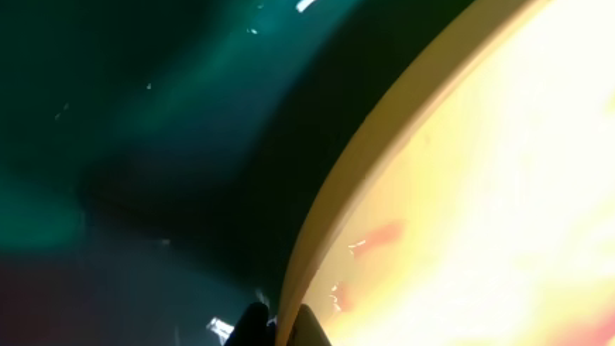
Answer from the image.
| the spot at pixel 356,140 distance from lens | 8.5 centimeters |
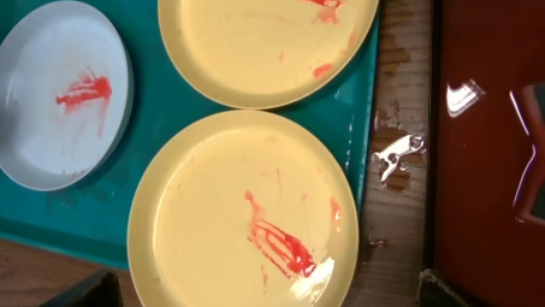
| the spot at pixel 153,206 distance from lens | 32.6 centimeters |
